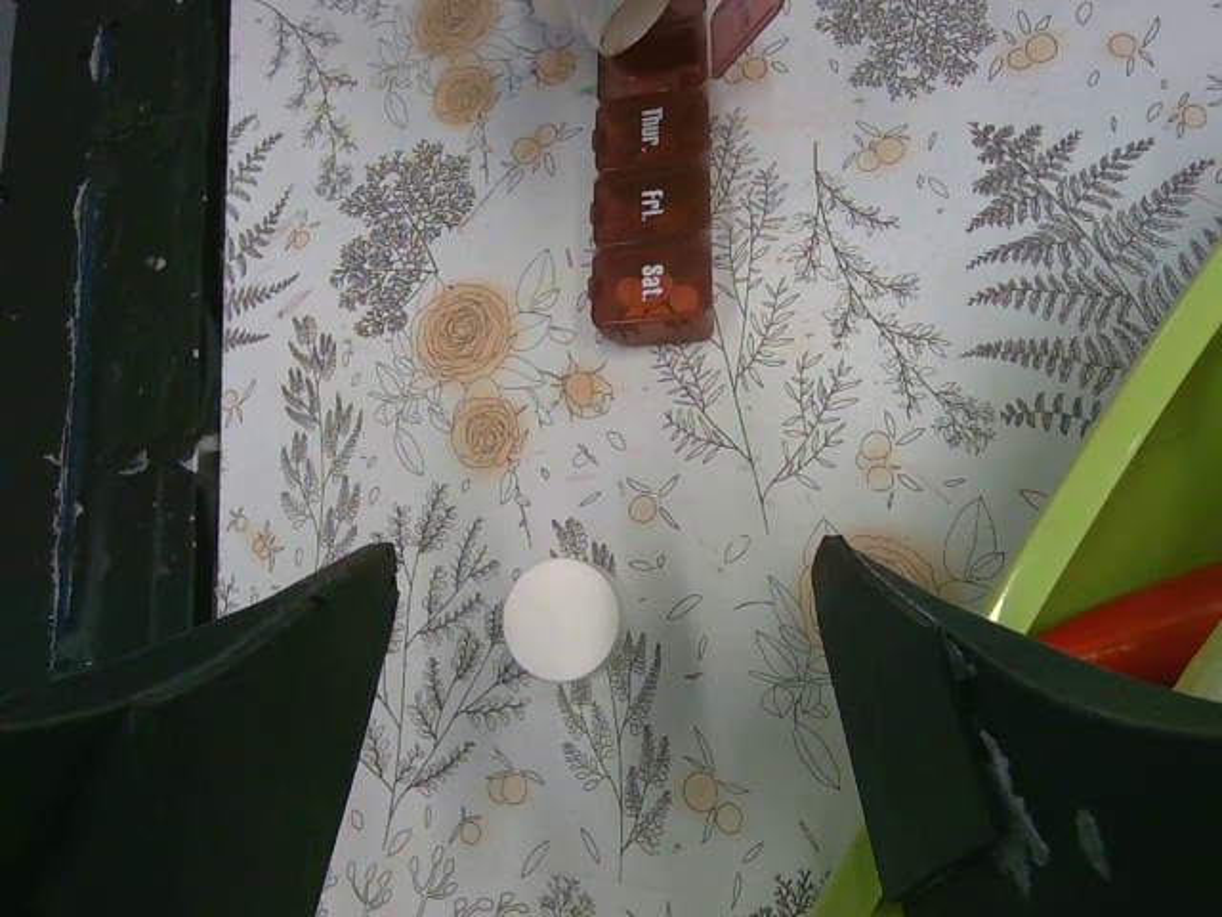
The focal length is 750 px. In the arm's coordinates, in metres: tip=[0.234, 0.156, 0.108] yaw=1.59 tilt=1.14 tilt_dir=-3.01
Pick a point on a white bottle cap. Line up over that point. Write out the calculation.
White bottle cap: pixel (562, 606)
Going straight down, the gripper lands at: (677, 600)
Gap right in the image ≈ -0.035 m
Gap up in the image ≈ -0.002 m
Image right, in the arm's axes = (cos(yaw), sin(yaw)) = (cos(1.59), sin(1.59)) = (-0.019, 1.000)
Image up, in the arm's axes = (-sin(yaw), cos(yaw)) = (-1.000, -0.019)
Move = gap right · image right + gap up · image up = -0.035 · (-0.019, 1.000) + (-0.002) · (-1.000, -0.019) = (0.003, -0.035) m
Target = tip + move = (0.234, 0.156) + (0.003, -0.035) = (0.237, 0.121) m
Length of the move = √(0.003² + (-0.035)²) = 0.035 m
Lined up already (within 0.02 m)? 0.035 ≥ 0.02, so no
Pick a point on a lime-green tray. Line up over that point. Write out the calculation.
Lime-green tray: pixel (1131, 520)
Going straight down, the gripper lands at: (677, 600)
Gap right in the image ≈ 0.128 m
Gap up in the image ≈ 0.020 m
Image right, in the arm's axes = (cos(yaw), sin(yaw)) = (cos(1.59), sin(1.59)) = (-0.019, 1.000)
Image up, in the arm's axes = (-sin(yaw), cos(yaw)) = (-1.000, -0.019)
Move = gap right · image right + gap up · image up = 0.128 · (-0.019, 1.000) + 0.020 · (-1.000, -0.019) = (-0.022, 0.128) m
Target = tip + move = (0.234, 0.156) + (-0.022, 0.128) = (0.212, 0.284) m
Length of the move = √((-0.022)² + 0.128²) = 0.130 m
Lined up already (within 0.02 m)? 0.130 ≥ 0.02, so no
